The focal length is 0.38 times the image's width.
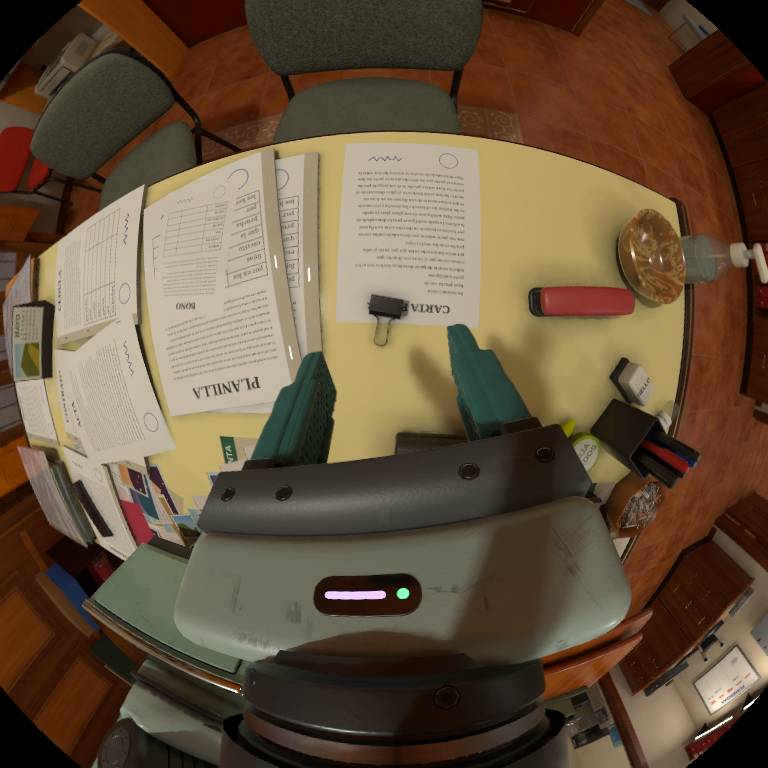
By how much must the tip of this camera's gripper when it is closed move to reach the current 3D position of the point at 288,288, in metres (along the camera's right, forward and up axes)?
(-0.101, 0.130, 0.087)

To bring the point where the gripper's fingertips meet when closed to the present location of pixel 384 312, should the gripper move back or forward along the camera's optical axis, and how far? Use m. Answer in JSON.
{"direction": "forward", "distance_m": 0.126}

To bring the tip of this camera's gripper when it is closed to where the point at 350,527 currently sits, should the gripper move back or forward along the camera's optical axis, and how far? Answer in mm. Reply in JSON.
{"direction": "back", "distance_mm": 99}

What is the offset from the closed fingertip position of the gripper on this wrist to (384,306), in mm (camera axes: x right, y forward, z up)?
(-2, 124, 63)

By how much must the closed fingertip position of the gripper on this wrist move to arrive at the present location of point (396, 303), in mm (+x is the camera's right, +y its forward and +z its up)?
(10, 122, 65)

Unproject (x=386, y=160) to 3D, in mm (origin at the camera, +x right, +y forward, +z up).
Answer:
(3, 255, 242)

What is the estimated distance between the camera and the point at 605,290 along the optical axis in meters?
0.229

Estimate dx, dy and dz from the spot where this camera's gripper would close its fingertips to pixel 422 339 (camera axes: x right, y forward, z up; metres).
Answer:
(0.037, 0.145, 0.034)

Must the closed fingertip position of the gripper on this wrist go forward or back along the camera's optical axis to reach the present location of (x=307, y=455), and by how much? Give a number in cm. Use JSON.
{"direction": "back", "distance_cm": 4.7}

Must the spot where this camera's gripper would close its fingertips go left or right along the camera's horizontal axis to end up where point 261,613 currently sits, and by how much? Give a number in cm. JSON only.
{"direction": "left", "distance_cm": 2.5}

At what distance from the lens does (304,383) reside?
12.5 centimetres

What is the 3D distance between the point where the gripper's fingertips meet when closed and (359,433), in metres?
0.185

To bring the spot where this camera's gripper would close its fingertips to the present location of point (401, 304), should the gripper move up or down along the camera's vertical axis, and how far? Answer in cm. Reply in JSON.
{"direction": "up", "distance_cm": 6.4}

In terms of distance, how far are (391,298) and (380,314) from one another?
0.021 meters

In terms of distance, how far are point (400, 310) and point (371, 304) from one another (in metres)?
0.029

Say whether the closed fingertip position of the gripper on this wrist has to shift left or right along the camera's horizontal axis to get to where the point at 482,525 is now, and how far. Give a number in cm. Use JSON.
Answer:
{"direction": "right", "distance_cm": 1.6}

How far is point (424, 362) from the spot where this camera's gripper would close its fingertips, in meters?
0.155

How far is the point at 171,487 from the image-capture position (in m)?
0.361

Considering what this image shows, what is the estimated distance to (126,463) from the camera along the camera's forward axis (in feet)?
1.146

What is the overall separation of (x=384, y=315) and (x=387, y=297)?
20 mm
